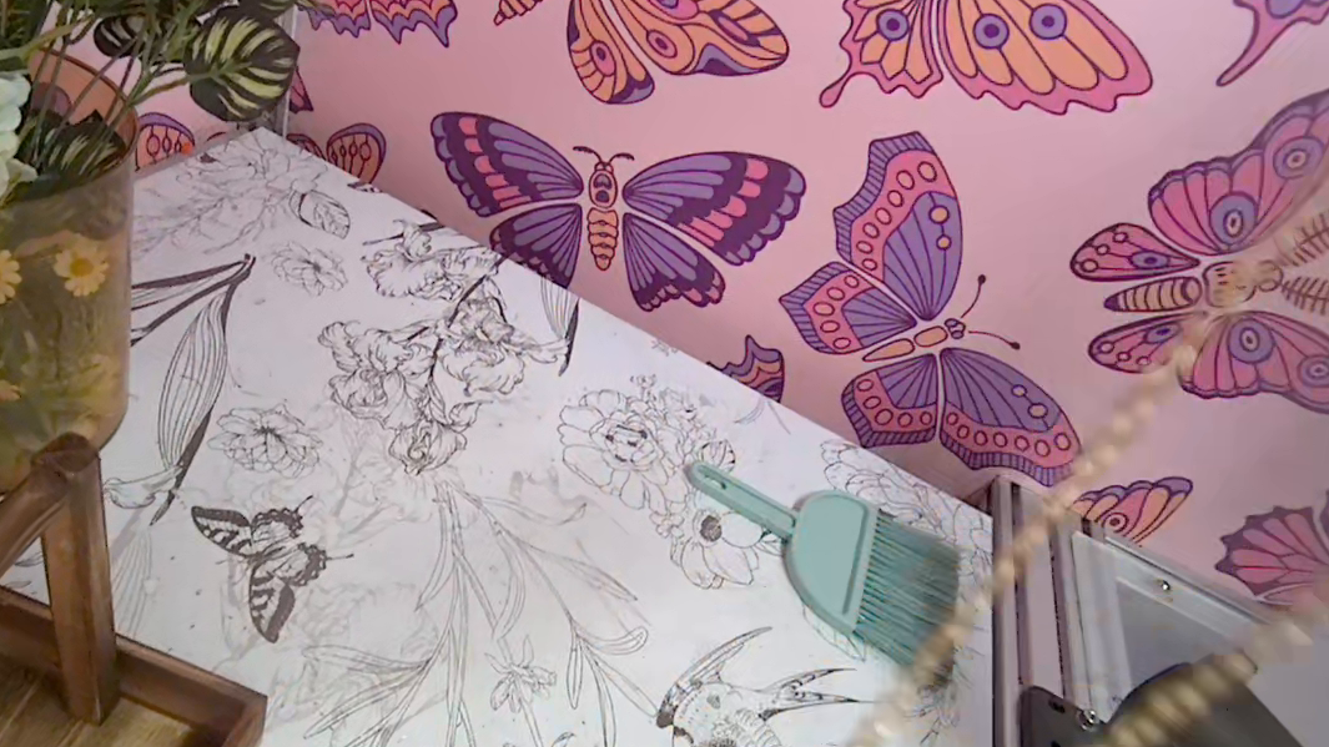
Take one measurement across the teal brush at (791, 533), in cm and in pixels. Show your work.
Real span ~ 18.6 cm
Edge pixels: (689, 478), (947, 616)
Span in the image = sqrt((947 - 689)**2 + (616 - 478)**2) = 293 px
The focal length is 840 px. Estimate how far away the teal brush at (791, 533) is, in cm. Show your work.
Distance from the camera = focal length * real span / span in the image = 840 * 18.6 / 293 = 53.3 cm
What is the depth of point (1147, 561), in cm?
66.5
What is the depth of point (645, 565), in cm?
52.4
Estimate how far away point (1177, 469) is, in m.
0.64
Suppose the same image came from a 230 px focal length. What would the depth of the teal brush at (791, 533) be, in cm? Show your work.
Distance from the camera = focal length * real span / span in the image = 230 * 18.6 / 293 = 14.6 cm
